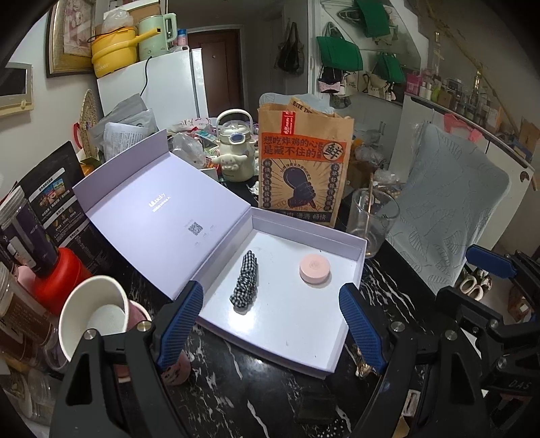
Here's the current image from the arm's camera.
1. Is the statement that the brown paper takeaway bag at pixel 304,149 outsizes the round pink compact in real life untrue?
no
2. Shifting my gaze from the printed QR code to the round pink compact in this shot, do my eyes move right or left?
right
3. If a robot told to pick up whichever of the round pink compact or the printed QR code is on the right grabbed the wrong one, which did it grab?
the printed QR code
4. If a radar at the camera scanned the scene, which of the printed QR code or the cream character kettle would give the longer echo delay?
the cream character kettle
